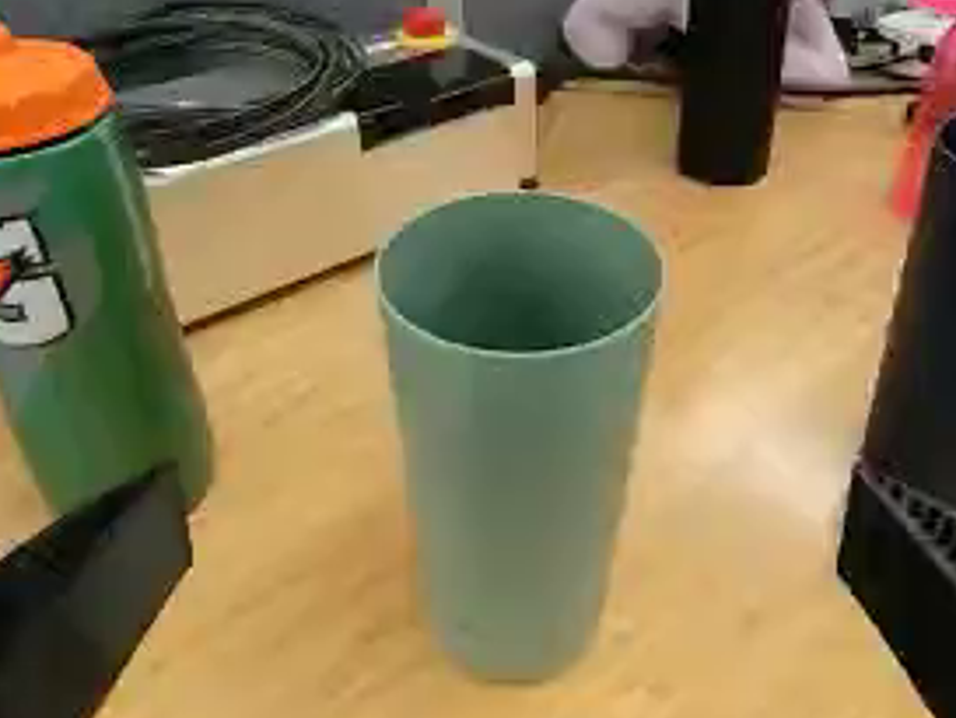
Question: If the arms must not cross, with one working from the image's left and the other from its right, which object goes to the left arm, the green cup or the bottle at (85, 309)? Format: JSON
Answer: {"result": "the bottle"}

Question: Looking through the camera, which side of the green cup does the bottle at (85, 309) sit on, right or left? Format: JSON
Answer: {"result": "left"}

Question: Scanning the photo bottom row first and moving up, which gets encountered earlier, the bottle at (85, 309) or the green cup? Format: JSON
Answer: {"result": "the green cup"}

